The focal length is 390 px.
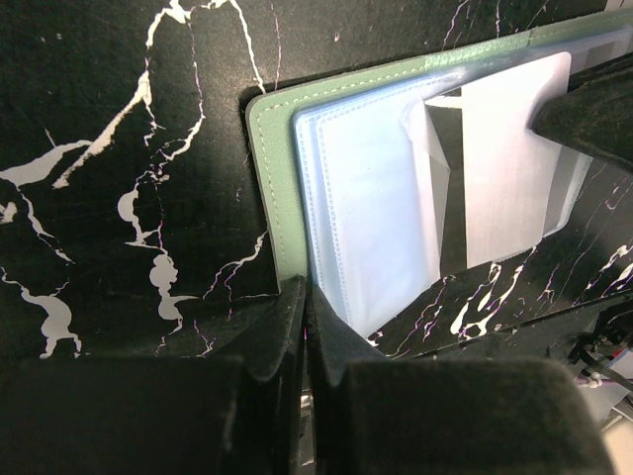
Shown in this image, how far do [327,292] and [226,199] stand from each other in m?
0.056

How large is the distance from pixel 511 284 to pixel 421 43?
0.167 metres

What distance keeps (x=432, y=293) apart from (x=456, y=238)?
39 millimetres

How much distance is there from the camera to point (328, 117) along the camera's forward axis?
112mm

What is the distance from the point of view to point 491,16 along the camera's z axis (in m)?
0.120

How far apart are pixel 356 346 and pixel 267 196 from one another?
57 millimetres

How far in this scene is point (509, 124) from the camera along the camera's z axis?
5.47 inches

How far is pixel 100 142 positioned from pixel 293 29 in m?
0.056

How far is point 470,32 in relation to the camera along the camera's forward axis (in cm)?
12.0

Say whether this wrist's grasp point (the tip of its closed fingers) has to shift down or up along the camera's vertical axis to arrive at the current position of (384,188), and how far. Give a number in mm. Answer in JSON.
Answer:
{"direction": "up", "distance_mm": 37}

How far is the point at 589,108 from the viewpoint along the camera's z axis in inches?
4.70

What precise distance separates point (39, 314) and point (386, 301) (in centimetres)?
12.6

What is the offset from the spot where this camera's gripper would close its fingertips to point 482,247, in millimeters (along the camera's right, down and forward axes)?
(83, -15, 33)

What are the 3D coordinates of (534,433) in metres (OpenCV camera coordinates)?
(0.018, 0.015, 0.030)

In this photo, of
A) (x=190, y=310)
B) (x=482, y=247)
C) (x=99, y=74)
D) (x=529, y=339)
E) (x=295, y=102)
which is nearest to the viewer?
(x=99, y=74)

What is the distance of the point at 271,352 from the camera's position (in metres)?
0.080

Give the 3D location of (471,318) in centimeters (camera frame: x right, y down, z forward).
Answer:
(9.7, 4.7, 23.1)

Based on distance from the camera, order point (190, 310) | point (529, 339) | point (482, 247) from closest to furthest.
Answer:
point (190, 310) < point (482, 247) < point (529, 339)

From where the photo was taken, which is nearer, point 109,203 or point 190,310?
point 109,203

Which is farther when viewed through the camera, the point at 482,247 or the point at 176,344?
the point at 482,247

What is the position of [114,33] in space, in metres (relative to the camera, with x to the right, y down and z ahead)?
(-0.042, -0.045, 0.083)

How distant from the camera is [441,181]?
0.475 feet

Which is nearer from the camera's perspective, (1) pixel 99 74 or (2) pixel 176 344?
(1) pixel 99 74

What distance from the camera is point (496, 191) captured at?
0.159m

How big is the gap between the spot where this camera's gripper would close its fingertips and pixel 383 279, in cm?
3.4

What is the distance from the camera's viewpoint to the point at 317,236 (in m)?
0.135

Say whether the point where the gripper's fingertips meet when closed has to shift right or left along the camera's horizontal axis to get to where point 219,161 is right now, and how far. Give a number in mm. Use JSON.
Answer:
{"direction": "left", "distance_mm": 24}
